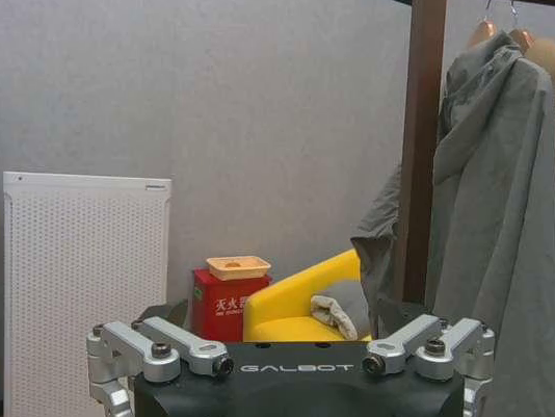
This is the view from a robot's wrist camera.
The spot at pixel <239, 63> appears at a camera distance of 2.087 meters.
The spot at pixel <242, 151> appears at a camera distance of 2.146 meters.
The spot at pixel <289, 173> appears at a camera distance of 2.296 meters.
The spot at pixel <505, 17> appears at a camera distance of 2.117 meters.
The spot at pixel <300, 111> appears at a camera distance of 2.289 meters.
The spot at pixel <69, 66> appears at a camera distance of 1.717 meters.
